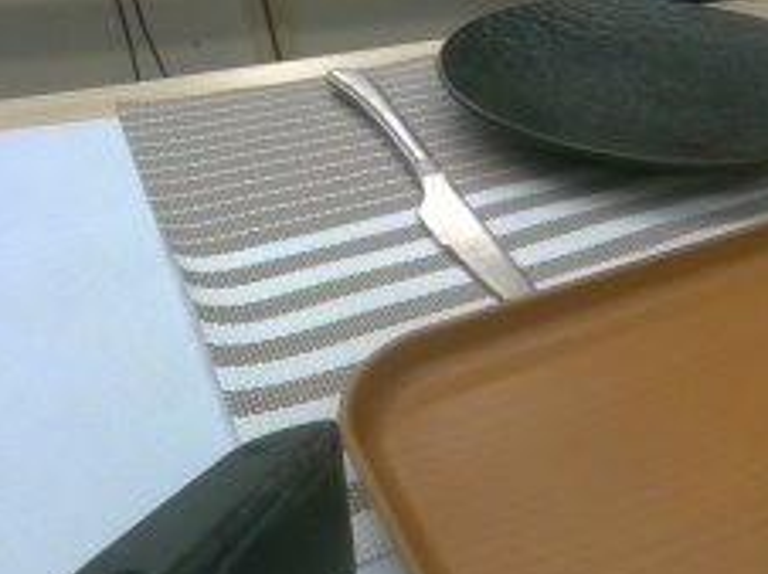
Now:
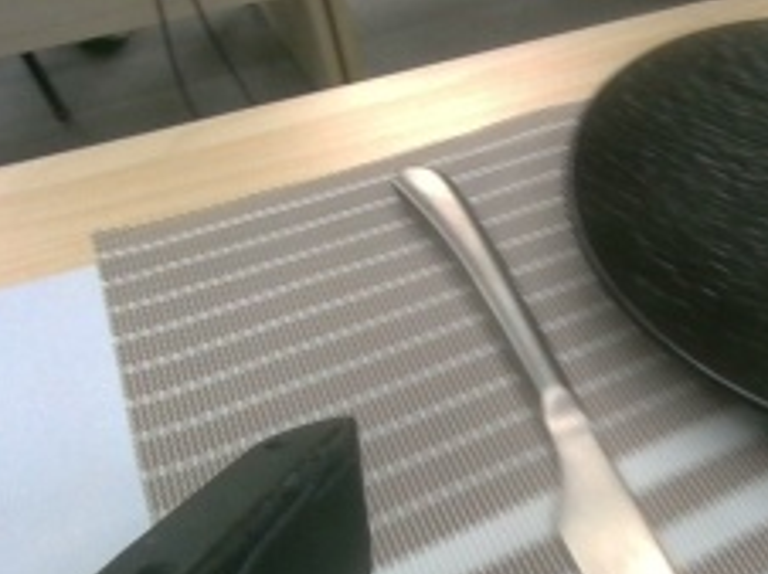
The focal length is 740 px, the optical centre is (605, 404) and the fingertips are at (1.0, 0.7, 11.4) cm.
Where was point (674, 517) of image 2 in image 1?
[496, 216]
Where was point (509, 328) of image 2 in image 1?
[397, 139]
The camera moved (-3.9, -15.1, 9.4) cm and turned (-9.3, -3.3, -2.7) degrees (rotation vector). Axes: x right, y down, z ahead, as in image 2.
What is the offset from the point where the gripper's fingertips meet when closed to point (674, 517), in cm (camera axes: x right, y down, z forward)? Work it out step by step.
Match in image 1: (496, 216)
Lens distortion: small
With the camera's turn undone = (496, 216) rotated by (9.3, 3.3, 2.7) degrees = (547, 79)
Disparity in y = 79 - 517 = -438 px
Pixels from centre = 79 - 404 = -325 px
Depth = (focal length * move down - pixels from centre * move ahead) / disparity = (740 * (-15.1) - (-325) * 9.4) / (-438) = (-11174 - (-3055)) / (-438) = -8119 / (-438) = 18.5 cm
Right of the camera = (x - centre x) * depth / focal length = (674 - 605) * 18.5 / 740 = 1.7 cm
Down from the camera = (y - centre y) * depth / focal length = (517 - 404) * 18.5 / 740 = 2.8 cm
From the fingertips = (right, down, depth) - fingertips = (1.7, 2.8, 18.5) - (1.0, 0.7, 11.4) = (0.7, 2.1, 7.1) cm
Between the fingers? no
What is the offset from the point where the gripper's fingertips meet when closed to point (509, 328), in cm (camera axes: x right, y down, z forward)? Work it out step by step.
Match in image 1: (397, 139)
Lens distortion: small
With the camera's turn undone = (397, 139) rotated by (9.3, 3.3, 2.7) degrees = (445, -10)
Disparity in y = -10 - 328 = -338 px
Pixels from centre = -10 - 404 = -414 px
Depth = (focal length * move down - pixels from centre * move ahead) / disparity = (740 * (-15.1) - (-414) * 9.4) / (-338) = (-11174 - (-3891.6)) / (-338) = -7282.4 / (-338) = 21.5 cm
Right of the camera = (x - centre x) * depth / focal length = (509 - 605) * 21.5 / 740 = -2.8 cm
Down from the camera = (y - centre y) * depth / focal length = (328 - 404) * 21.5 / 740 = -2.2 cm
From the fingertips = (right, down, depth) - fingertips = (-2.8, -2.2, 21.5) - (1.0, 0.7, 11.4) = (-3.8, -2.9, 10.1) cm
Between the fingers? no
